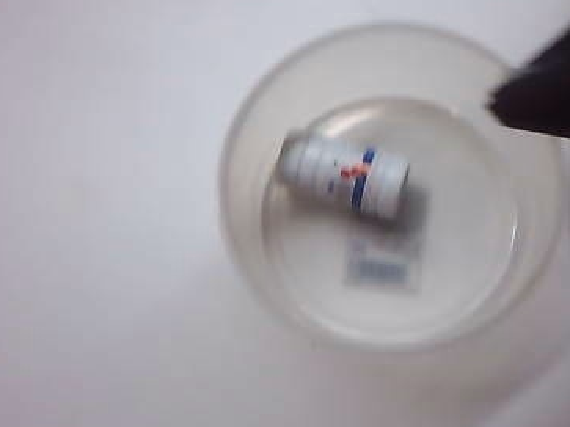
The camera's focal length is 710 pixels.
distance camera the box at <390, 184>
Report lengths in meters. Roughly is fine.
roughly 0.35 m

Let me check the distance from the spot at pixel <511, 187> to the box at <390, 184>. Report lengths in meters. Roughly is fine.
roughly 0.07 m

Estimate the distance between the camera and the spot at pixel <357, 173>. Report lengths in meters. Roughly is fine.
roughly 0.35 m

